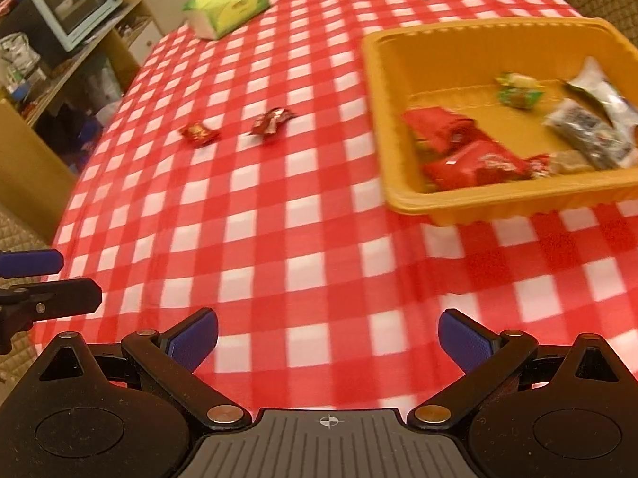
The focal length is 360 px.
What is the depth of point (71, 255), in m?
0.353
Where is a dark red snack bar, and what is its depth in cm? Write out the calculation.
Pixel: (267, 123)
Endpoints: (255, 134), (286, 107)
Span in the image = √((286 - 255)² + (134 - 107)²) = 41 px
Real span ≈ 4.3 cm
Depth = focal length · real span / span in the image = 360 · 4.3 / 41 = 37.8 cm
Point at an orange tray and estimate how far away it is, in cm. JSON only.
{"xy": [448, 65], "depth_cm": 30.7}
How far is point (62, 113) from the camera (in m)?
1.016
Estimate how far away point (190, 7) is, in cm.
53.7
